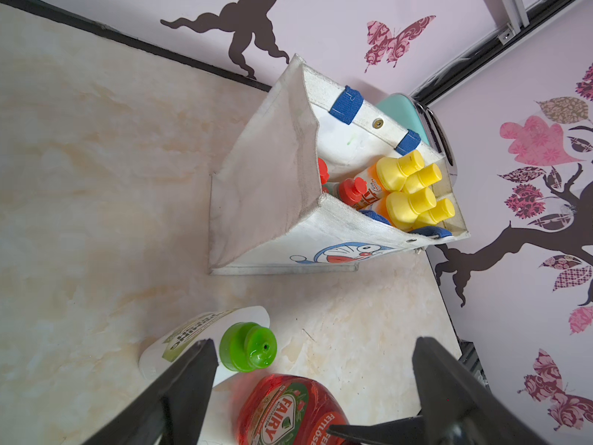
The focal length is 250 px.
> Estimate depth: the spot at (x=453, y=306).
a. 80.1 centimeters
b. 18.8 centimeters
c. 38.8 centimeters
a. 80.1 centimeters
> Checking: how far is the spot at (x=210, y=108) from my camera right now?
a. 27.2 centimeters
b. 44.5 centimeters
b. 44.5 centimeters
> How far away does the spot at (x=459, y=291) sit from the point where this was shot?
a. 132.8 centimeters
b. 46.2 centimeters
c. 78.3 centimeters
c. 78.3 centimeters
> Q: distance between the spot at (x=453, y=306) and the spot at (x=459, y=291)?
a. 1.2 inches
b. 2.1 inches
b. 2.1 inches
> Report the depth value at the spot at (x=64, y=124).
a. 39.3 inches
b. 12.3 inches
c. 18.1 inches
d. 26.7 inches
b. 12.3 inches
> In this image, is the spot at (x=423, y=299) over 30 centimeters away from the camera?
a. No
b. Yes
b. Yes
